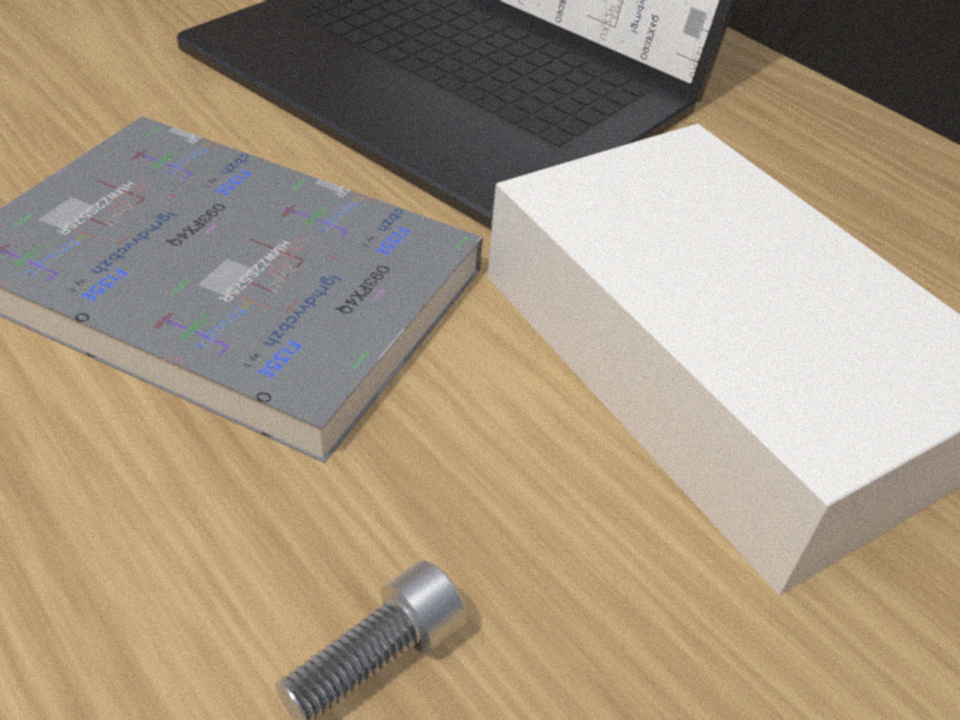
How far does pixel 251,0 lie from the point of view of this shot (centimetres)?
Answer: 76.3 centimetres
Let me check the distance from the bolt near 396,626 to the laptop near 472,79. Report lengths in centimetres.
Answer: 43.8 centimetres
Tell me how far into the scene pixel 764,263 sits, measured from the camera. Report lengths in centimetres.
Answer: 45.3 centimetres
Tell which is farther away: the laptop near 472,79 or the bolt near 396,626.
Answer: the laptop
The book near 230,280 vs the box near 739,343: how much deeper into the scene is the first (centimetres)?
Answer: 6.8 centimetres
